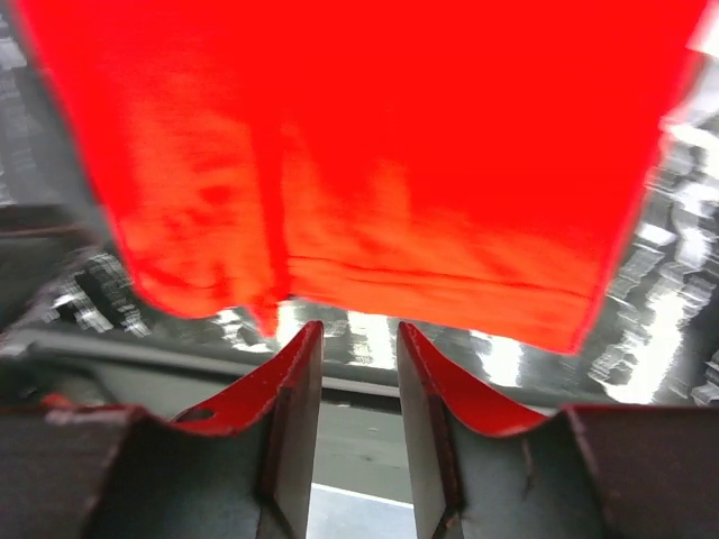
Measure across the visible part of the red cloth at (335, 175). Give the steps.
True span ≈ 23.6 cm
Edges: (91, 175), (643, 175)
Span in the image = 643 - 91 = 552 px
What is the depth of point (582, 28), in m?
0.130
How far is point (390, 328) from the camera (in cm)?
23.7
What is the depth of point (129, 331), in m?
0.310
